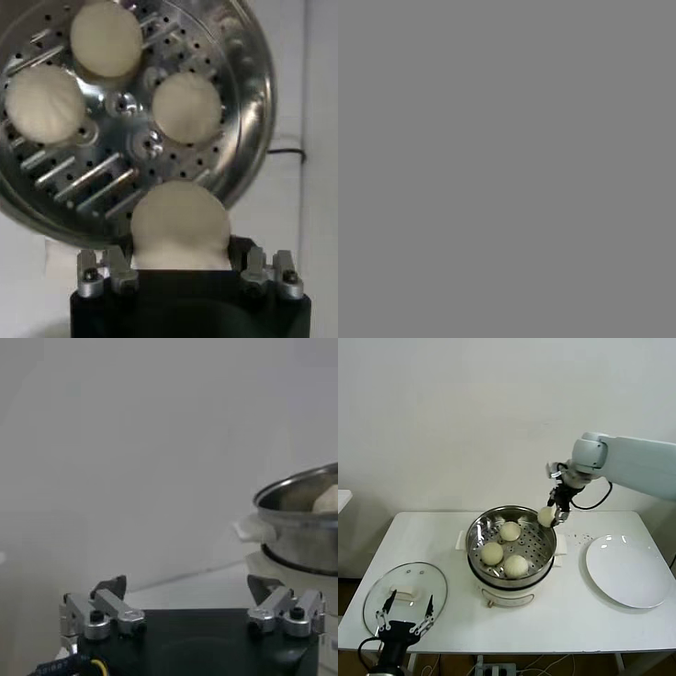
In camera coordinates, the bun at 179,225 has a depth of 21.1 centimetres.
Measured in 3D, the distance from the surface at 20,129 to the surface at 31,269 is 23.4 centimetres.
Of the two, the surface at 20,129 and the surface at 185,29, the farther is the surface at 185,29.
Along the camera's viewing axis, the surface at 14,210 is 24.5 centimetres out.
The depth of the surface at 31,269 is 42.0 centimetres.
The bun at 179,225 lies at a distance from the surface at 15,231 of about 31.3 centimetres.
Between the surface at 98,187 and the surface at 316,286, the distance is 35.9 centimetres.
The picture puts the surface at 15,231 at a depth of 42.3 centimetres.
